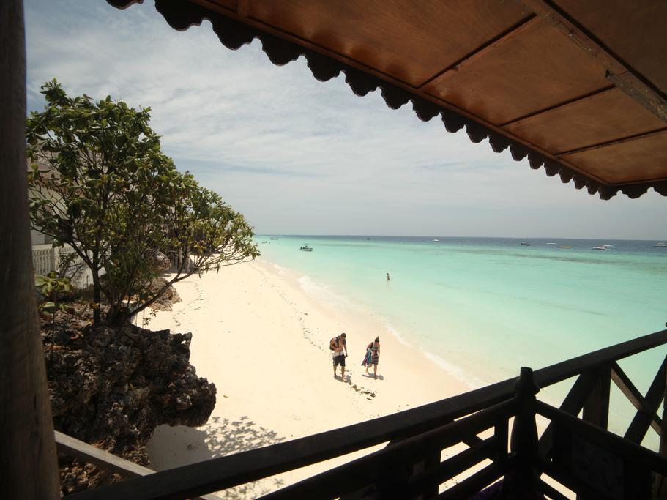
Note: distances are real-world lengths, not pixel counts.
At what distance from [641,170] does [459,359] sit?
1260 cm

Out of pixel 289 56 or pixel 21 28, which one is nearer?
pixel 21 28

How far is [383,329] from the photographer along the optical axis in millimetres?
17222

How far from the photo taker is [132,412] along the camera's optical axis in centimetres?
451

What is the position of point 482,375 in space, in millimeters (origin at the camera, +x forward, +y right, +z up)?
(12482, 5910, -4945)

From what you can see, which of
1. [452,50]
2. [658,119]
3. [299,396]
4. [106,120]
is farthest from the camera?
[299,396]

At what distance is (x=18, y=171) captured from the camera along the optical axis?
68cm

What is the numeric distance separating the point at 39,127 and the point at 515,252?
8908 cm

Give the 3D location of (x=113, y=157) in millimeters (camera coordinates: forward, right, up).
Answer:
(5502, -3711, 1573)

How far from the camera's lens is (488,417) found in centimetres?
147

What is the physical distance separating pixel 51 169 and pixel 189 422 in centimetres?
473

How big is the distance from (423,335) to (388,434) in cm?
1701

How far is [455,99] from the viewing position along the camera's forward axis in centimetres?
220

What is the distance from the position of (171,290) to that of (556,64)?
635 inches

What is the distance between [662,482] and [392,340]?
14042 millimetres

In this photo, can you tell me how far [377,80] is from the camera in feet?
6.57

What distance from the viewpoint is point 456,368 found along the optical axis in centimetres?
1290

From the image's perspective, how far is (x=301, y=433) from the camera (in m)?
6.71

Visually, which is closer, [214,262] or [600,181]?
[600,181]

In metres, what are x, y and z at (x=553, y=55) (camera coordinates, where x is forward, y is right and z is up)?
(1.62, 1.13, 1.00)

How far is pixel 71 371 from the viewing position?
13.4ft

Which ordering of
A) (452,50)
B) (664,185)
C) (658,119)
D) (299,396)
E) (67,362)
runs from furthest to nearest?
(299,396), (67,362), (664,185), (658,119), (452,50)

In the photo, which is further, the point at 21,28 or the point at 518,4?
the point at 518,4
